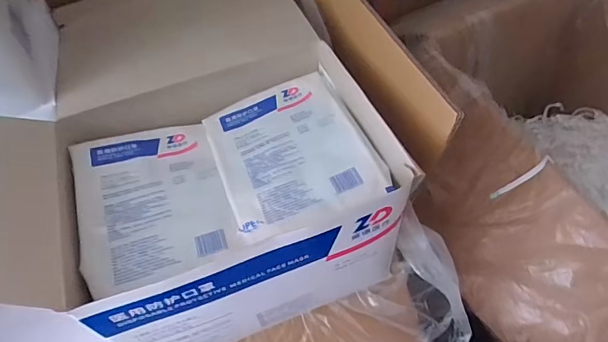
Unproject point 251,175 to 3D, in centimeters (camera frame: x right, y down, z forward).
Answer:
(-4.6, 0.4, 37.6)

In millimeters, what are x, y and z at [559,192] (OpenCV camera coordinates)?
(302, 25, 503)

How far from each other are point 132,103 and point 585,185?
643 millimetres

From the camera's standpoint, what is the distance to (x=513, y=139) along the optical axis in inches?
22.00

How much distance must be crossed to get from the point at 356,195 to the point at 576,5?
708 mm

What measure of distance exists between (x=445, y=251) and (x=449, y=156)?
0.589 ft

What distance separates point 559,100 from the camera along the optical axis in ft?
3.04

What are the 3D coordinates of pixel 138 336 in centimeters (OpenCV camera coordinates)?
(-13.3, 13.3, 34.3)

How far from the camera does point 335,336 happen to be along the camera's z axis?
46.1cm

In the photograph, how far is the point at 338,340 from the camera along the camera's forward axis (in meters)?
0.46

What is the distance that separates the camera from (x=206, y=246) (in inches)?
13.35

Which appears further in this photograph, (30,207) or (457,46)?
(457,46)

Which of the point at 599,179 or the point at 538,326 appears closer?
the point at 538,326

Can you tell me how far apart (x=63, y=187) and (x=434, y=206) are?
0.47m

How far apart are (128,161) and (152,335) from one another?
15.4 centimetres

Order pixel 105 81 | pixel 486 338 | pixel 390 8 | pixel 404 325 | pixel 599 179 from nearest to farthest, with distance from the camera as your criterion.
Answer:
pixel 105 81 < pixel 404 325 < pixel 486 338 < pixel 599 179 < pixel 390 8

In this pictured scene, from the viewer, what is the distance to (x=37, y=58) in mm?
426

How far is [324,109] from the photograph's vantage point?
0.41 meters

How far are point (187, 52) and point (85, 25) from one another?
0.502 feet

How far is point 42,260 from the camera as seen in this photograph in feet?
0.96

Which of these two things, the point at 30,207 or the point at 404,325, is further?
the point at 404,325

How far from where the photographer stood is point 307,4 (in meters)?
0.46

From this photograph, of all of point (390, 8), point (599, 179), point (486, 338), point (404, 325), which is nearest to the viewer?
point (404, 325)
